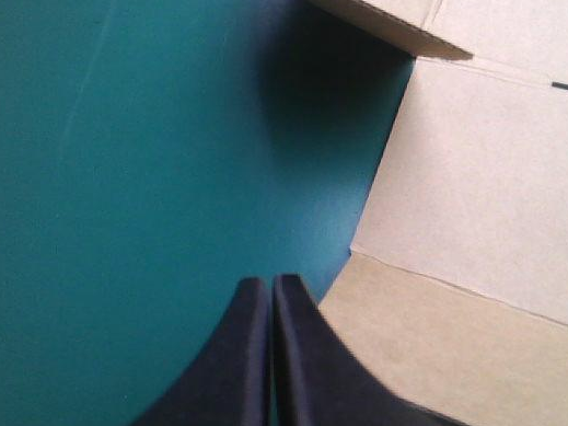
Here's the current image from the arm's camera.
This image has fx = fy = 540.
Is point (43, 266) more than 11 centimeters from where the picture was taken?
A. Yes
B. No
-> A. Yes
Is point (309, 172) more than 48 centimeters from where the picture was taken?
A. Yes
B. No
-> B. No
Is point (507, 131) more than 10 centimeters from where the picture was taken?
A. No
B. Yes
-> B. Yes
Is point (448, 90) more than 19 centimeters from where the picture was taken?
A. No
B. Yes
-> B. Yes
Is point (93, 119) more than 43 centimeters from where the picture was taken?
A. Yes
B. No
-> B. No
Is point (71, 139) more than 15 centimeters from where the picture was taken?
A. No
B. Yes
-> B. Yes
